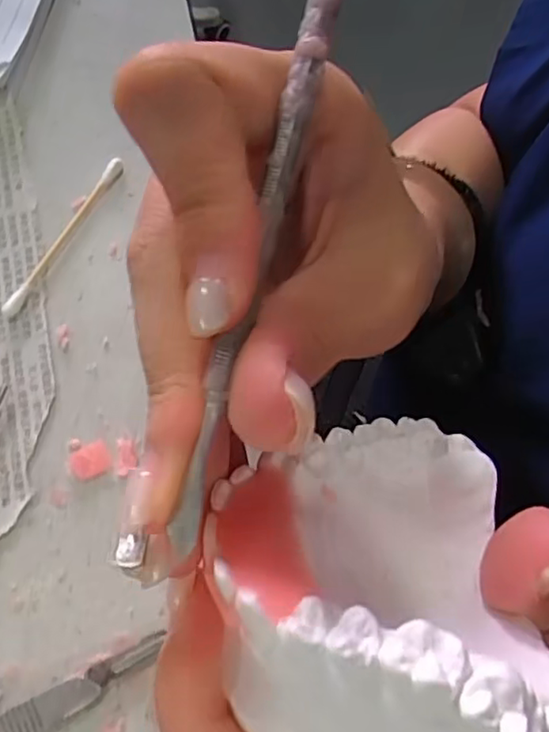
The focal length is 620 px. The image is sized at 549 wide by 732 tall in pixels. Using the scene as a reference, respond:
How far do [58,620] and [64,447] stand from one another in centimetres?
4.8

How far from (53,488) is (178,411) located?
0.097 m

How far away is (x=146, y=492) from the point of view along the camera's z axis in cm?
10.9

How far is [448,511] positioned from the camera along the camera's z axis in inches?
5.47

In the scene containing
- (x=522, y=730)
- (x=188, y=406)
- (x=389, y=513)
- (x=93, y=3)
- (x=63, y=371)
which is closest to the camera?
(x=522, y=730)

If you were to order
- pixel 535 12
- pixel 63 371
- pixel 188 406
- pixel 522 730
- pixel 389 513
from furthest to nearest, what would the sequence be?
pixel 535 12
pixel 63 371
pixel 389 513
pixel 188 406
pixel 522 730

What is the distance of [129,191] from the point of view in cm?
22.5

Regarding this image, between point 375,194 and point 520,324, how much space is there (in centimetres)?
14.8

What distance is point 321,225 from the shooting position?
0.136 metres

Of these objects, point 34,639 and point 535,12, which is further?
point 535,12

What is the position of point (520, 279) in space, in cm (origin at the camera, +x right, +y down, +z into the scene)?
(10.4, -3.8, 26.8)

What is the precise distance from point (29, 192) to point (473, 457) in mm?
175

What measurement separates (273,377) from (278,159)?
0.138 ft

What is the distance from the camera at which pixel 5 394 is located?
0.647 ft

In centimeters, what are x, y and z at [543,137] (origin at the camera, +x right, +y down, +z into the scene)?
(11.6, -9.9, 26.6)

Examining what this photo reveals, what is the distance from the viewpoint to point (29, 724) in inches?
6.65

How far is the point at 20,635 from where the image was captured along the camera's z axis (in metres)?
0.180

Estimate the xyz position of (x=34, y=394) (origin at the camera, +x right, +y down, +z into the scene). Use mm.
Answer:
(-78, 9, 198)

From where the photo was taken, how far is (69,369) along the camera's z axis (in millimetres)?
201

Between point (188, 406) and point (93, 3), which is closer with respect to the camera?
point (188, 406)

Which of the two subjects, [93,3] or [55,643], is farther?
[93,3]

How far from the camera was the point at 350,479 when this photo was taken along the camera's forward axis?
13.6 cm

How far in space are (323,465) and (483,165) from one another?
0.779ft
